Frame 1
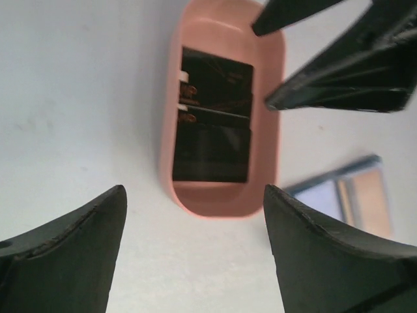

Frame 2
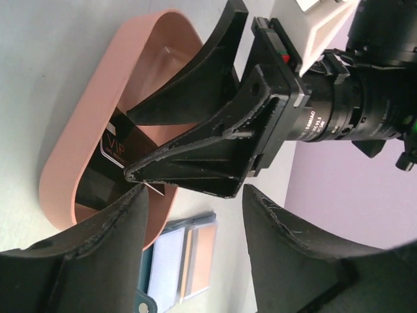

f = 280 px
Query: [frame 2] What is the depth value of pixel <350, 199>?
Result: 78 centimetres
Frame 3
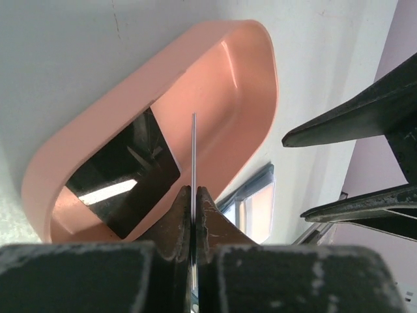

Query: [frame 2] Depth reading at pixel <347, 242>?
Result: 8 centimetres
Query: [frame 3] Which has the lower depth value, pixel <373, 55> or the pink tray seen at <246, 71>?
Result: the pink tray seen at <246, 71>
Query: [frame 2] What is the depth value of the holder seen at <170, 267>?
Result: 31 centimetres
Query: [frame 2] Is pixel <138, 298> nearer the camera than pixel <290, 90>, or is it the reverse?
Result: pixel <290, 90>
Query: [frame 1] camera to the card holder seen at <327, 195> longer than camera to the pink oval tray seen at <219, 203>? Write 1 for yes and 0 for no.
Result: 1
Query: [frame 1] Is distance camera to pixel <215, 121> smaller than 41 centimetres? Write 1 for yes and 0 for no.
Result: 1
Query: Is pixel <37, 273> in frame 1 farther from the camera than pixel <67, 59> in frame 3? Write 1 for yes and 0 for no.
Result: 0
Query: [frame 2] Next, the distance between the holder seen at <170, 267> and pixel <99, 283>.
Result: 26 centimetres
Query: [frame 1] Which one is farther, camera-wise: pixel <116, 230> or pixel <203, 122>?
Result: pixel <203, 122>
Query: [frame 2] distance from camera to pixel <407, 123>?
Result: 20 centimetres
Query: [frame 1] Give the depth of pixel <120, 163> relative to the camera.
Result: 24 centimetres
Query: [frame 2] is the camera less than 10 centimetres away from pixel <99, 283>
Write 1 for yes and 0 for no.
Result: 1
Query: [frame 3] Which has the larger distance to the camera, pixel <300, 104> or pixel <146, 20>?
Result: pixel <300, 104>
